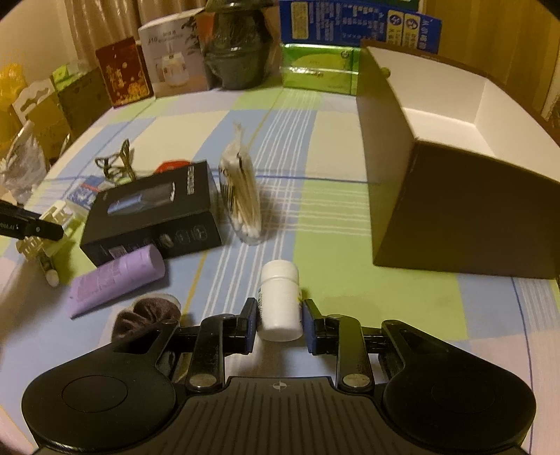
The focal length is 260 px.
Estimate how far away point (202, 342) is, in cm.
7.6
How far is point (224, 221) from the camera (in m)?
0.247
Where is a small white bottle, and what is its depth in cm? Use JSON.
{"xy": [280, 280], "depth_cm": 14.1}
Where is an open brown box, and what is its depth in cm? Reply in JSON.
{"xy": [455, 210], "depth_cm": 14.0}
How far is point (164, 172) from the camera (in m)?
0.237
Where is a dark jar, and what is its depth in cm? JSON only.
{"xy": [238, 60], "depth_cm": 39.5}
